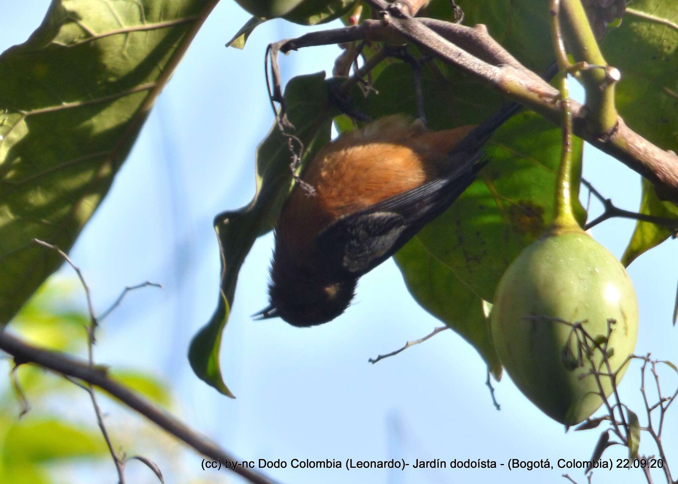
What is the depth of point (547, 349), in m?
3.250
